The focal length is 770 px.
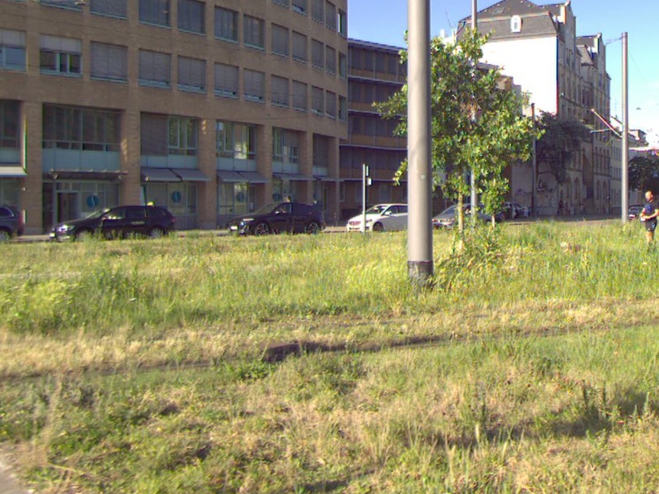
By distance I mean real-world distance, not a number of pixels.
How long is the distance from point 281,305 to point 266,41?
153 ft

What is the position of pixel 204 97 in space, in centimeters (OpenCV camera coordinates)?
(-781, -913, 4936)

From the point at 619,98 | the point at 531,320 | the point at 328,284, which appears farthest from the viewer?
the point at 619,98

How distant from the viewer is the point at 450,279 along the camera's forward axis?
10787mm

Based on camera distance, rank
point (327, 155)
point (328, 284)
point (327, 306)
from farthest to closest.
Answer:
1. point (327, 155)
2. point (328, 284)
3. point (327, 306)

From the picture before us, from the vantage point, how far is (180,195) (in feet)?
162

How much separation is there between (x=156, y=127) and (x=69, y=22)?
7.61 m

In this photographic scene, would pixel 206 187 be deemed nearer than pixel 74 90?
No

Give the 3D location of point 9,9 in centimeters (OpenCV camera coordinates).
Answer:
(-1637, -1183, 4118)

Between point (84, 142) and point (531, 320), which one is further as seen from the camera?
point (84, 142)

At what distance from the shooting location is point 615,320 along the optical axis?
7.90 metres

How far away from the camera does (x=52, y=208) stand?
4385cm

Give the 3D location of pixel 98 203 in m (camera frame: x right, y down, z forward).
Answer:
(-12.98, -2.42, 45.47)

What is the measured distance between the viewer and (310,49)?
59.7 metres

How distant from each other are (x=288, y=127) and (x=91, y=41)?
56.9 feet

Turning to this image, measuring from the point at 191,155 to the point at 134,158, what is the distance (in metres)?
4.74

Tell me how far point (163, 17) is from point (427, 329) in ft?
141

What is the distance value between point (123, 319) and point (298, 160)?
5053 centimetres

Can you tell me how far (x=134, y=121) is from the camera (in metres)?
45.9

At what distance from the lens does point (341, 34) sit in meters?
65.2

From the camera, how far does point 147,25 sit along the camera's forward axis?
151ft

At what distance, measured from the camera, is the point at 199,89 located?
49.1 metres
